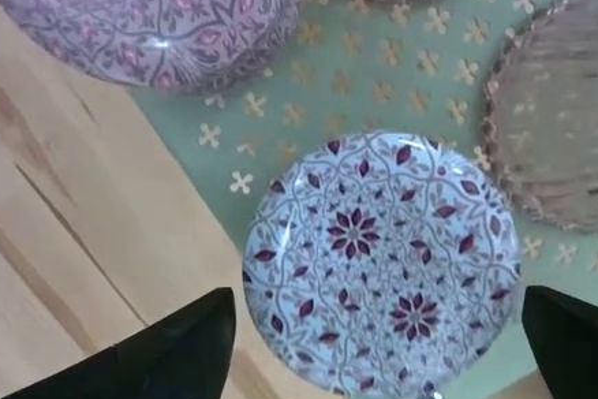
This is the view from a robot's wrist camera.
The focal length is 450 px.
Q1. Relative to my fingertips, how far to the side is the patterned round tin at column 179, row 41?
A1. 4.2 cm to the left

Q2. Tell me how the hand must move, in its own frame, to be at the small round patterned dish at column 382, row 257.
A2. 0.3 cm to the left, then 1.8 cm up, then 0.9 cm back

